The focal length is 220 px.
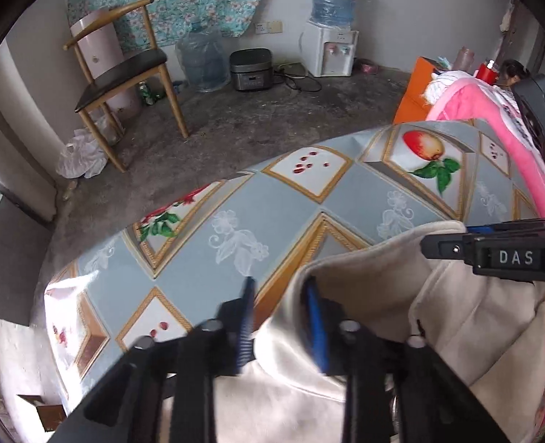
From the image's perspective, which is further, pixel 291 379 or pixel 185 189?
pixel 185 189

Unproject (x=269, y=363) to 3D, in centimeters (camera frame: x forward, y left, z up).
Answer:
(10.5, 0.2, -7.8)

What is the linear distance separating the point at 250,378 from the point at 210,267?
0.082 metres

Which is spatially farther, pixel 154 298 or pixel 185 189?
pixel 185 189

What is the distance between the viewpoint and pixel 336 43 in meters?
0.878

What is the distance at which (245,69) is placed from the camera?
859mm

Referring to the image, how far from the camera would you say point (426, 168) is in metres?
0.183

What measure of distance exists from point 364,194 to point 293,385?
15.4cm

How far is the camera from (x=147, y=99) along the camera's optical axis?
38.90 inches

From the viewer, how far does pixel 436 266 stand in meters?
0.115

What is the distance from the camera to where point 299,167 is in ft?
0.631

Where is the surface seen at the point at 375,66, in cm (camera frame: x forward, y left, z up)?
(109.9, -67.1, 103.5)

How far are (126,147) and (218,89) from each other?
1.847 feet

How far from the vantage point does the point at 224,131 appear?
850mm

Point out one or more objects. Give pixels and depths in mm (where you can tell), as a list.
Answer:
- white water dispenser (331, 51)
- stand-up collar (378, 305): 122 mm
- black seat (124, 77): 513 mm

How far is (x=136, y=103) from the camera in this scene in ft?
3.151

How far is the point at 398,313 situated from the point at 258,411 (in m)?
0.109

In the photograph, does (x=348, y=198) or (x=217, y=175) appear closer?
(x=348, y=198)
